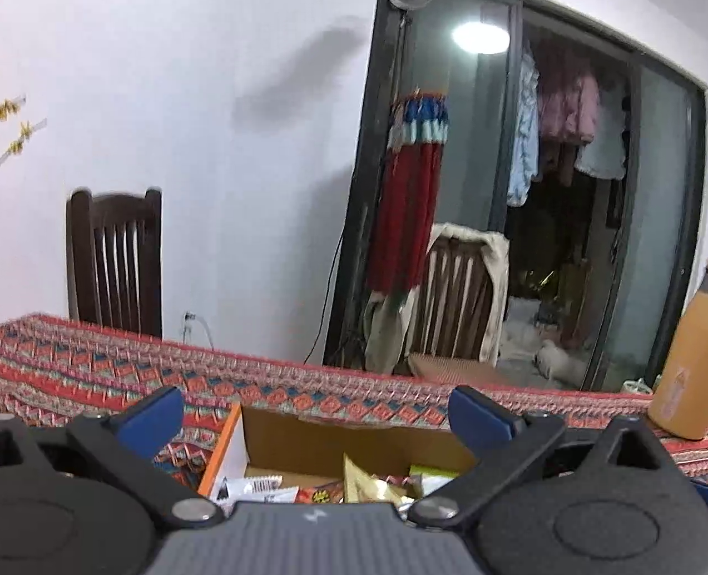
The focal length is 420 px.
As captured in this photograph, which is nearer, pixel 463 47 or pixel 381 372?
pixel 381 372

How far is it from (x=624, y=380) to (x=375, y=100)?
232.9 cm

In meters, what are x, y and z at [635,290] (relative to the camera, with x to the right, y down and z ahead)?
(1.781, 0.020, 2.186)

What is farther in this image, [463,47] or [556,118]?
[556,118]

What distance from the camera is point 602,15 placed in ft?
5.805

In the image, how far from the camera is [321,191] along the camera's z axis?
6.076 ft

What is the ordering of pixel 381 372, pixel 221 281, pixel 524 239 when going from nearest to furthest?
pixel 381 372, pixel 221 281, pixel 524 239

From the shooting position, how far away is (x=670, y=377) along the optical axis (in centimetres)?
57.6

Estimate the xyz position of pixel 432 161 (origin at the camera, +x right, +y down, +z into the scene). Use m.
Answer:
(0.291, -0.458, 1.458)

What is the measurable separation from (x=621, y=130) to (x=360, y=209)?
7.475 feet

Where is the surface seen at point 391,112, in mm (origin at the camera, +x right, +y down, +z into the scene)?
(155, -672, 1505)

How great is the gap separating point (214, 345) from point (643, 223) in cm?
254.7

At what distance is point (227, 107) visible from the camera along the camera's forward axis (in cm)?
161.1

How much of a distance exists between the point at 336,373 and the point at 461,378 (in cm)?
93.9

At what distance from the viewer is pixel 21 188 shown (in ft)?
1.697

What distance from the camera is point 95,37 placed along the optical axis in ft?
1.975

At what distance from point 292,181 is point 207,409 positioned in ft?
4.916

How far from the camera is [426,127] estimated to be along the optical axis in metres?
1.421

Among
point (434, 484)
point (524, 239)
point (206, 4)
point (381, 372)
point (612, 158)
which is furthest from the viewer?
point (524, 239)

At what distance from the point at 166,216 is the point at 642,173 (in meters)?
2.523

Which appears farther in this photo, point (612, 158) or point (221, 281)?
point (612, 158)

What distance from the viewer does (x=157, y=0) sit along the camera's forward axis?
78.7 cm

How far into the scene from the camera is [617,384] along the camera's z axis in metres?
2.315
